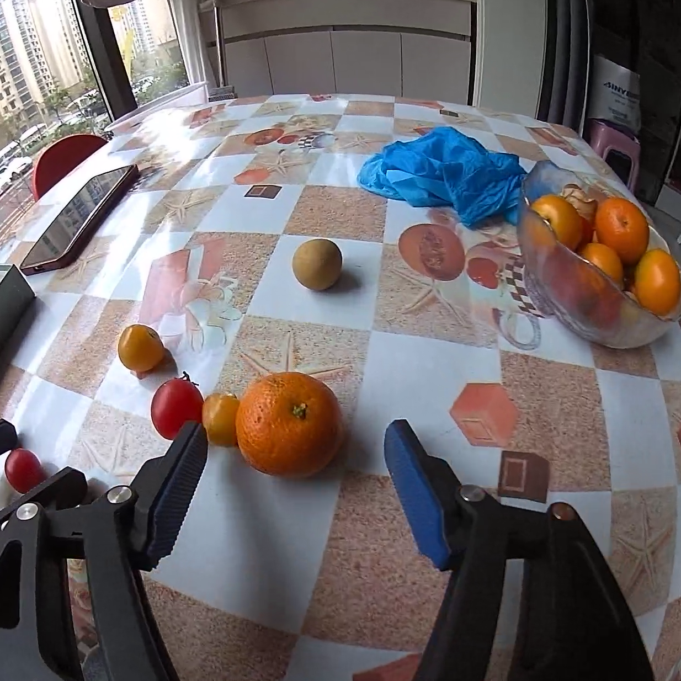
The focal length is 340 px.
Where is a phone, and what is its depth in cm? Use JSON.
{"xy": [59, 246], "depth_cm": 23.8}
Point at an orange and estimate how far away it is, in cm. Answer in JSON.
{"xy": [289, 421], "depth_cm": 10.3}
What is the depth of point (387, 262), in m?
0.182
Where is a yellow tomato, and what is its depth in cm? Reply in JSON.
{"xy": [218, 411], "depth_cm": 12.4}
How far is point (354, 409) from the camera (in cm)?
13.5
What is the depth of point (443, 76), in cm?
96.7
